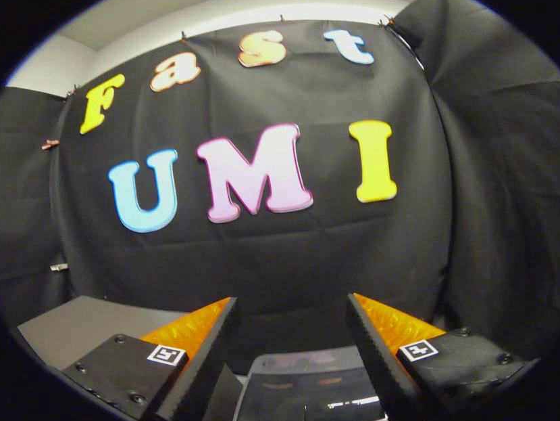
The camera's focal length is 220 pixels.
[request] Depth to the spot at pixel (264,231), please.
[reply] about 71.0 cm
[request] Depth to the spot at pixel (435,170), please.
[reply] about 67.2 cm
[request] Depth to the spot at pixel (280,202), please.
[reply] about 70.4 cm
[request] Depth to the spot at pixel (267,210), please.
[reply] about 70.7 cm
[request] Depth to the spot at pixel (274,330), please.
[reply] about 70.8 cm
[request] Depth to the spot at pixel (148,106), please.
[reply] about 67.6 cm
